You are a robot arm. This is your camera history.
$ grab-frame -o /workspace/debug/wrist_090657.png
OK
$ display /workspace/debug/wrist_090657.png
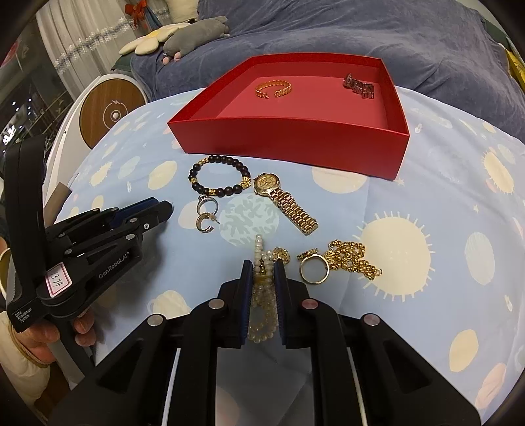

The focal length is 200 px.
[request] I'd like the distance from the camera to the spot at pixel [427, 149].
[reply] about 0.157 m
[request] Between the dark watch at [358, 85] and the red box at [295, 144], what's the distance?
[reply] about 0.192 m
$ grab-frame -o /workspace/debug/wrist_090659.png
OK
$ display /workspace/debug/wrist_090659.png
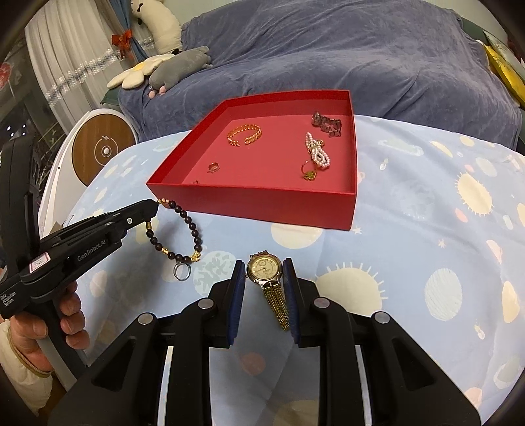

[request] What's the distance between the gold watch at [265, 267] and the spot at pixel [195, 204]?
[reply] about 0.135 m
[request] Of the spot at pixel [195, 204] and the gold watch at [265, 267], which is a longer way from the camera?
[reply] the spot at pixel [195, 204]
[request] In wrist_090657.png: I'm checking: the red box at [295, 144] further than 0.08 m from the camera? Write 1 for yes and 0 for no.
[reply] 1
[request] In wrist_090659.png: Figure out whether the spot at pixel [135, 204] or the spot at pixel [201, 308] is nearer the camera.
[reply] the spot at pixel [201, 308]
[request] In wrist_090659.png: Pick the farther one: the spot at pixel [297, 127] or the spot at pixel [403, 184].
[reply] the spot at pixel [297, 127]
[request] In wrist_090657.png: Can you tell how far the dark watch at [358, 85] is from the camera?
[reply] about 0.236 m
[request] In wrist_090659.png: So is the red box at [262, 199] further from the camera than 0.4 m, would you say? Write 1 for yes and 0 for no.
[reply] 0
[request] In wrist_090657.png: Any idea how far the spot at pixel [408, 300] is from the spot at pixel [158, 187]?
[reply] about 0.263 m
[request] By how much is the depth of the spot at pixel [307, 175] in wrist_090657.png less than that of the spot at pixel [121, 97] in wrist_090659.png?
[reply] 0.701 m
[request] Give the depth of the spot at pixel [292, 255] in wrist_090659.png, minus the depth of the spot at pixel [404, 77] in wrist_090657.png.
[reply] -0.284 m
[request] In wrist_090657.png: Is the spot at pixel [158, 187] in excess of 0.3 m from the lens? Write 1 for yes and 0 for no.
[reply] 0
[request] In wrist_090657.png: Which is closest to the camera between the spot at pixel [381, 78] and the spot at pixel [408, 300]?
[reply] the spot at pixel [408, 300]
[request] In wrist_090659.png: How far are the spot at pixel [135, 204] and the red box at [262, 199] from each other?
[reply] about 0.119 m
